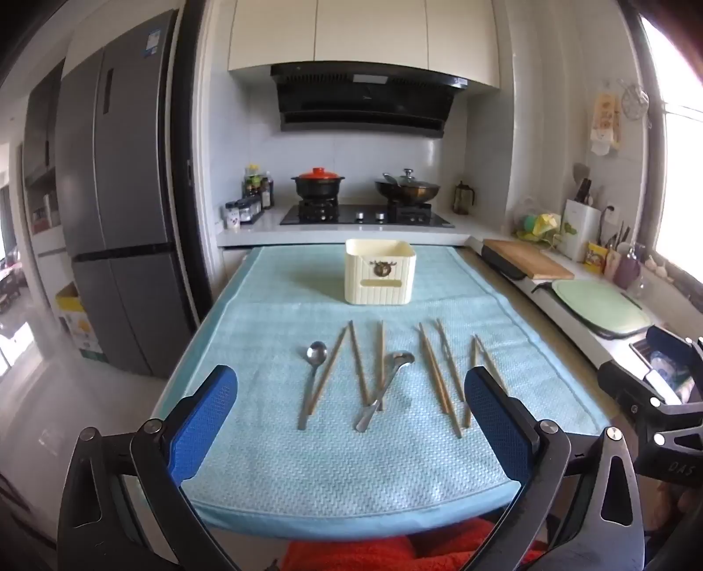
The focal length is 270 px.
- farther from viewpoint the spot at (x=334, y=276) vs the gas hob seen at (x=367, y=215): the gas hob seen at (x=367, y=215)
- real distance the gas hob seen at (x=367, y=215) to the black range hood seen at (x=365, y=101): 23.9 inches
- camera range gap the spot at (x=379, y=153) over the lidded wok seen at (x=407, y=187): 11.4 inches
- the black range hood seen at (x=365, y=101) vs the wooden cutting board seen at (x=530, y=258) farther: the black range hood
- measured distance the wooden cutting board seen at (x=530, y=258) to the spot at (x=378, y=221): 25.4 inches
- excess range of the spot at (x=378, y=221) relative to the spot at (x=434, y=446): 32.5 inches
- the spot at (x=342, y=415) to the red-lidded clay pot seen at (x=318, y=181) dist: 40.3 inches
